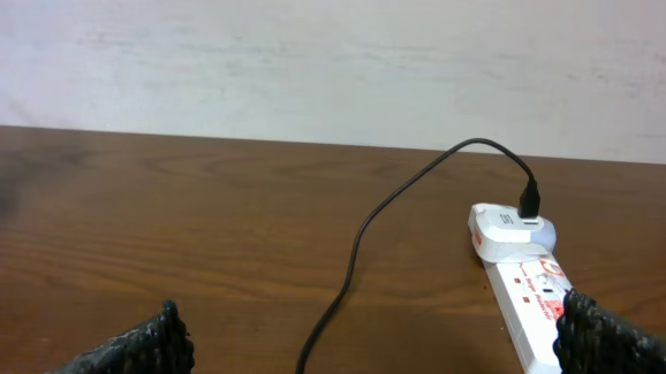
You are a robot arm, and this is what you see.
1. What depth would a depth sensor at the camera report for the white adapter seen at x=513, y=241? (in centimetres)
33.1 centimeters
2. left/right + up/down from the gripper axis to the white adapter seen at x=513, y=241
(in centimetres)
Right 13.0 centimeters; down 9.5 centimeters
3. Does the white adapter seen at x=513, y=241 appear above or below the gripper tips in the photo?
Above
